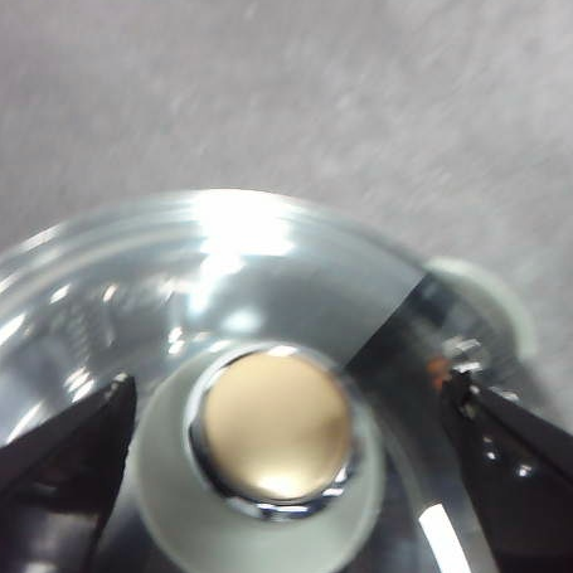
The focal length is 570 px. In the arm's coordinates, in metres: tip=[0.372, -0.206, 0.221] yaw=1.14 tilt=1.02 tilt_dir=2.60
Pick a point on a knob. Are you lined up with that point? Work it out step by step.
Knob: pixel (271, 445)
Where the gripper would land, going straight down: (279, 418)
Gap right in the picture ≈ -0.002 m
Gap up in the picture ≈ -0.007 m
Picture right, in the arm's axes = (cos(yaw), sin(yaw)) = (cos(1.14), sin(1.14)) = (0.418, 0.909)
Picture up, in the arm's axes = (-sin(yaw), cos(yaw)) = (-0.909, 0.418)
Move = gap right × picture right + gap up × picture up = -0.002 × (0.418, 0.909) + (-0.007) × (-0.909, 0.418) = (0.006, -0.005) m
Goal = tip + move = (0.372, -0.206) + (0.006, -0.005) = (0.378, -0.211) m
Distance to move = √(0.006² + (-0.005)²) = 0.008 m
Lined up (within 0.02 m)? 0.008 < 0.02, so yes
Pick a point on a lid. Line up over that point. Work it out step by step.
Lid: pixel (131, 301)
Where the gripper would land, going straight down: (279, 418)
Gap right in the picture ≈ -0.053 m
Gap up in the picture ≈ 0.076 m
Picture right, in the arm's axes = (cos(yaw), sin(yaw)) = (cos(1.14), sin(1.14)) = (0.418, 0.909)
Picture up, in the arm's axes = (-sin(yaw), cos(yaw)) = (-0.909, 0.418)
Move = gap right × picture right + gap up × picture up = -0.053 × (0.418, 0.909) + 0.076 × (-0.909, 0.418) = (-0.091, -0.016) m
Goal = tip + move = (0.372, -0.206) + (-0.091, -0.016) = (0.281, -0.222) m
Distance to move = √((-0.091)² + (-0.016)²) = 0.092 m
Already lined up (within 0.02 m)? 0.092 ≥ 0.02, so no
